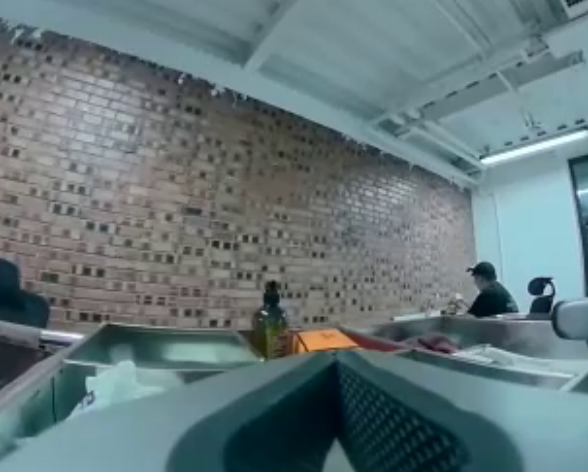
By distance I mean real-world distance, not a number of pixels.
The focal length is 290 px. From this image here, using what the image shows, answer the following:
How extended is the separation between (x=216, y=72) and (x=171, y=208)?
155.5 centimetres

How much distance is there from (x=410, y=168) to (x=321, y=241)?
233.2cm

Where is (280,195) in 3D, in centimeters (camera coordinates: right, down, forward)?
(-15.3, -44.6, 321.6)

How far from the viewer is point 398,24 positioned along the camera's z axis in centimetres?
248.9

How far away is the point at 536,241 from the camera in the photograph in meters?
4.566

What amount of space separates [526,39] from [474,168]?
3770mm

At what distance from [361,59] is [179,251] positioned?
2970 mm

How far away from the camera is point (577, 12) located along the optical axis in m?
1.341

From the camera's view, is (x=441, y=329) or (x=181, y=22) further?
(x=181, y=22)

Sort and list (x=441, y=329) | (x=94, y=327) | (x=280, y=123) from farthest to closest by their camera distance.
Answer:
1. (x=280, y=123)
2. (x=94, y=327)
3. (x=441, y=329)

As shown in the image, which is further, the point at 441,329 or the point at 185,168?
the point at 185,168

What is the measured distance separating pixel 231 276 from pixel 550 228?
223.42 inches

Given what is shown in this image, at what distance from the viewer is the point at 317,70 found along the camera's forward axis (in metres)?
3.400

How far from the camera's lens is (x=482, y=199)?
5.409 meters

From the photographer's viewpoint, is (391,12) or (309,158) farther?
(309,158)

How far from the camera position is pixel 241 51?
10.314 feet

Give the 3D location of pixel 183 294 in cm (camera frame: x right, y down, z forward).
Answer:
(-97.7, 52.1, 258.0)

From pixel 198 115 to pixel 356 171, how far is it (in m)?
2.149

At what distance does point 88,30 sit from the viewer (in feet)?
7.336

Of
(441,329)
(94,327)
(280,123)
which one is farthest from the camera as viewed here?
(280,123)

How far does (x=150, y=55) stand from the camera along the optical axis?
100.17 inches

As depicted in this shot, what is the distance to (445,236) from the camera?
4.928 metres

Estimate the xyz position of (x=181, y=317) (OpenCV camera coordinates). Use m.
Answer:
(-0.988, 0.720, 2.544)
